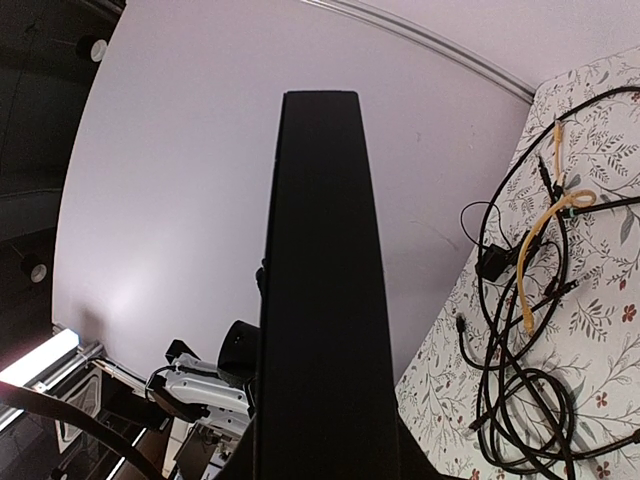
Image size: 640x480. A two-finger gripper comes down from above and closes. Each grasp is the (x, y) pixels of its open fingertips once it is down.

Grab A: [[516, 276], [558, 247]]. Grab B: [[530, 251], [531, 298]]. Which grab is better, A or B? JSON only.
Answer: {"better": "B", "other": "blocked"}

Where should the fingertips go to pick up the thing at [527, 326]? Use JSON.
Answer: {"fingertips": [[529, 286], [531, 262]]}

